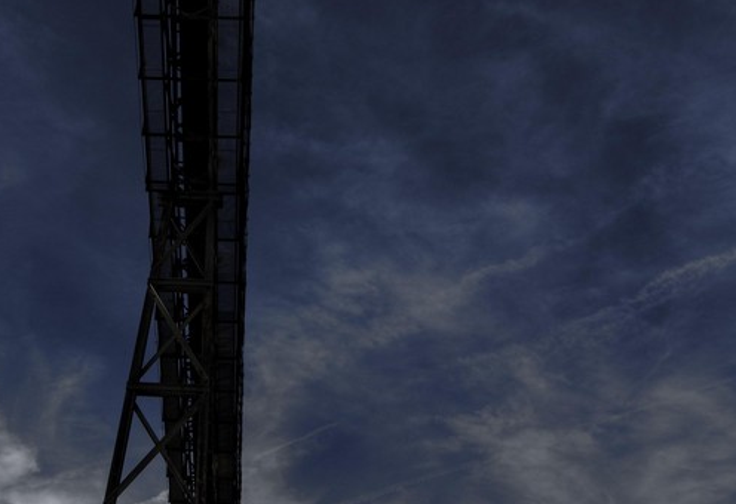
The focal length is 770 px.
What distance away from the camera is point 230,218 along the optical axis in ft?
39.7

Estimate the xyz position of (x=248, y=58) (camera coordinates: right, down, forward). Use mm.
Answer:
(-1740, -2777, 10701)

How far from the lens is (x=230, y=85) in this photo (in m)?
10.8

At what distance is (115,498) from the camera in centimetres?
956

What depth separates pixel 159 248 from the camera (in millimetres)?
11683

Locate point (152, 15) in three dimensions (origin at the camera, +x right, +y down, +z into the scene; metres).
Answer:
(-2.98, -3.26, 10.01)

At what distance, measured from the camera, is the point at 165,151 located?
11252mm

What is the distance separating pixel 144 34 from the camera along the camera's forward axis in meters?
10.1

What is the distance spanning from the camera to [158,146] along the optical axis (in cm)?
1118

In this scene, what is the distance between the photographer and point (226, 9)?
10.2 metres

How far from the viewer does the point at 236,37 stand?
34.3 ft
